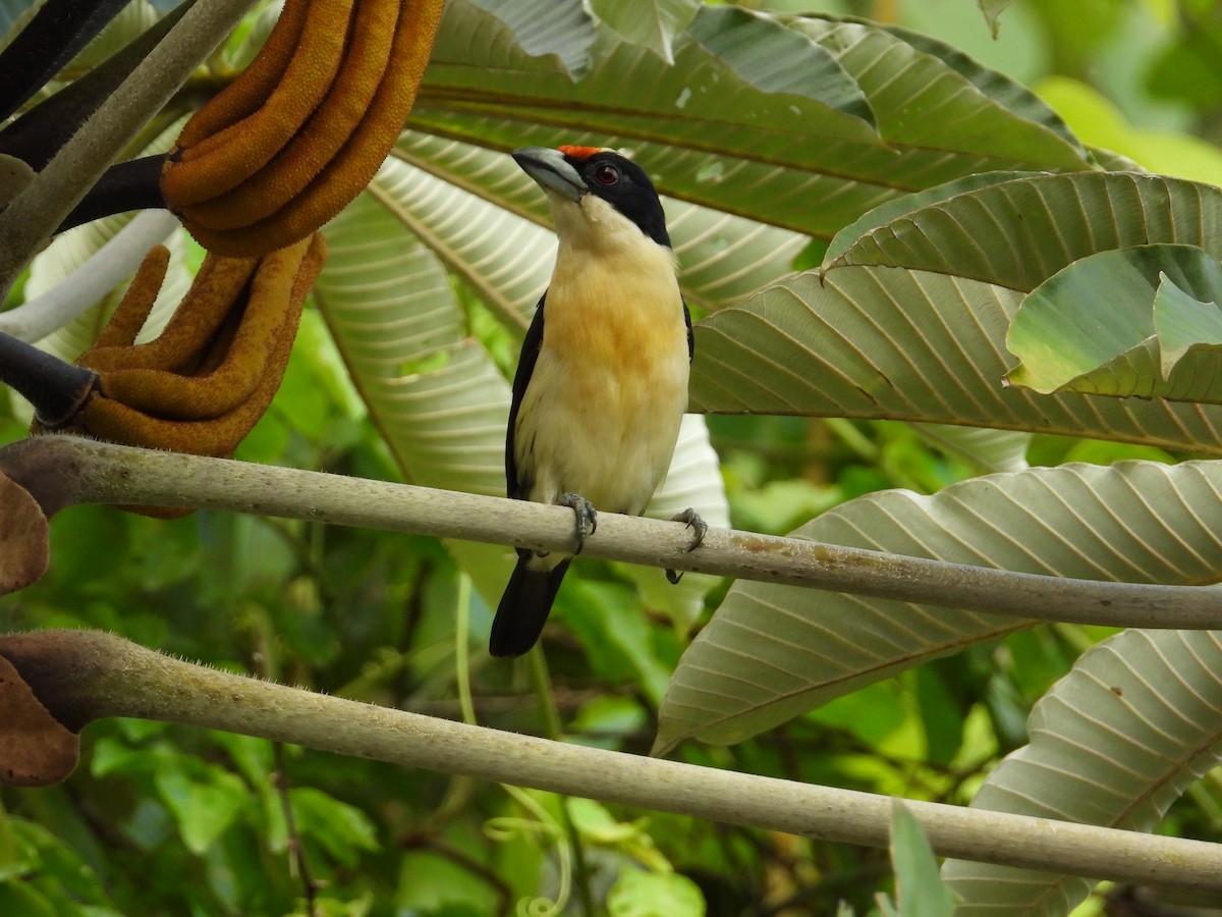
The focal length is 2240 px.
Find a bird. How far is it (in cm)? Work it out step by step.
Position in the image: (595, 369)
Opposite edges: (530, 648), (621, 157)
Apparent size = sqrt((621 - 530)**2 + (648 - 157)**2) = 499 px
Actual size ~ 18.0 cm
Distance = focal length * actual size / apparent size = 2240 * 18.0 / 499 = 80.8 cm
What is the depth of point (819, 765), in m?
0.979
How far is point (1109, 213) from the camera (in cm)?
54.2
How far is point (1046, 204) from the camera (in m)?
0.539
